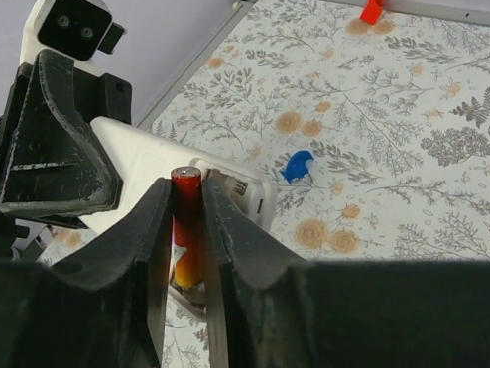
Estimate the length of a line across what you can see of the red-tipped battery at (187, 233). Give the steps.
Real size ≈ 4.0 cm
Edge pixels: (186, 166), (189, 286)
Size in pixels = √((189 − 186)² + (286 − 166)²) = 120 px
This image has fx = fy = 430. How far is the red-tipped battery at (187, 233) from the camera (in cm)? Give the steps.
Depth = focal length × real size ÷ size in pixels = 430 × 4.0 ÷ 120 = 14.3 cm
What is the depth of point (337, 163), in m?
0.565
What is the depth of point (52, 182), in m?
0.218
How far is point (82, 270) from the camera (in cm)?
7.2
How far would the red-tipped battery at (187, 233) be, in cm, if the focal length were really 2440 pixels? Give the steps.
Depth = focal length × real size ÷ size in pixels = 2440 × 4.0 ÷ 120 = 81.3 cm
